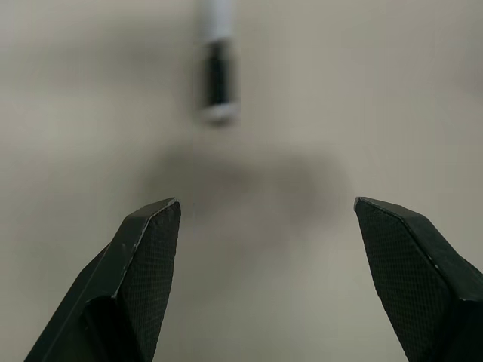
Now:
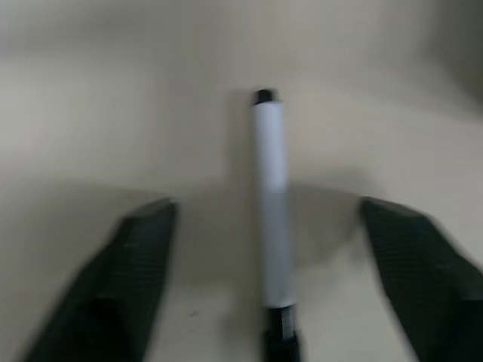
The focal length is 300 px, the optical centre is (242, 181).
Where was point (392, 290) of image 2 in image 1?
on the gripper
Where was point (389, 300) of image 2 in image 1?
on the gripper
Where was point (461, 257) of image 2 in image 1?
on the gripper
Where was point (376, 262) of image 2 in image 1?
on the gripper
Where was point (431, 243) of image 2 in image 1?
on the gripper
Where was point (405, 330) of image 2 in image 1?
on the gripper
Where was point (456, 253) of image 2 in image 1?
on the gripper
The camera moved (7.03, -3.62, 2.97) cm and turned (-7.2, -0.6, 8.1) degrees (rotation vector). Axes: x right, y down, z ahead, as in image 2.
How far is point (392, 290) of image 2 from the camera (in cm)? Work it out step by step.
Match in image 1: it moves with the camera, so can't triangulate
Depth by eye: about 8.1 cm
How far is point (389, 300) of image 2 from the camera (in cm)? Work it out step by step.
Match in image 1: it moves with the camera, so can't triangulate
Depth by eye: about 8.2 cm
